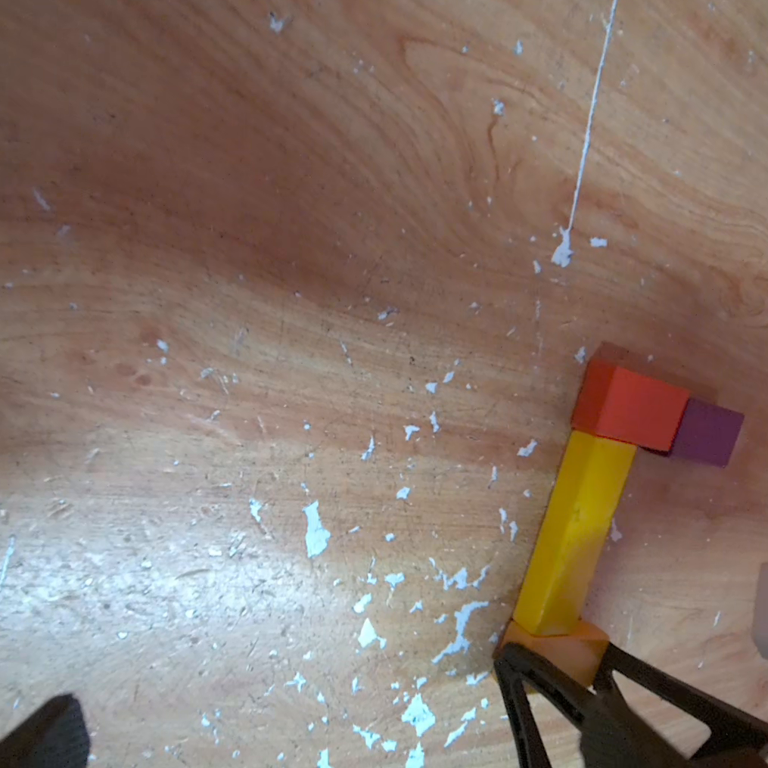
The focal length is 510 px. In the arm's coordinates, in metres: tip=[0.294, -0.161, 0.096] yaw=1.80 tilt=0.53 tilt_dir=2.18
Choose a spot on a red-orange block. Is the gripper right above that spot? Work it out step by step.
Red-orange block: pixel (628, 407)
Going straight down, the gripper lands at: (211, 539)
Error right in the image: about 0.180 m
Error up in the image: about 0.023 m
Image right, in the arm's axes = (cos(yaw), sin(yaw)) = (cos(1.80), sin(1.80)) = (-0.227, 0.974)
Image up, in the arm's axes = (-sin(yaw), cos(yaw)) = (-0.974, -0.227)
Move = error right * image right + error up * image up = 0.180 * (-0.227, 0.974) + 0.023 * (-0.974, -0.227) = (-0.063, 0.170) m
Target = tip + move = (0.294, -0.161) + (-0.063, 0.170) = (0.231, 0.009) m
Distance to move = sqrt((-0.063)^2 + 0.170^2) = 0.181 m
Lined up (within 0.02 m)? 0.181 >= 0.02, so no
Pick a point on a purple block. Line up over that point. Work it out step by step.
Purple block: pixel (709, 430)
Going straight down, the gripper lands at: (211, 539)
Error right in the image: about 0.249 m
Error up in the image: about 0.005 m
Image right, in the arm's axes = (cos(yaw), sin(yaw)) = (cos(1.80), sin(1.80)) = (-0.227, 0.974)
Image up, in the arm's axes = (-sin(yaw), cos(yaw)) = (-0.974, -0.227)
Move = error right * image right + error up * image up = 0.249 * (-0.227, 0.974) + 0.005 * (-0.974, -0.227) = (-0.061, 0.241) m
Target = tip + move = (0.294, -0.161) + (-0.061, 0.241) = (0.233, 0.080) m
Distance to move = sqrt((-0.061)^2 + 0.241^2) = 0.249 m
Already lined up (within 0.02 m)? 0.249 >= 0.02, so no
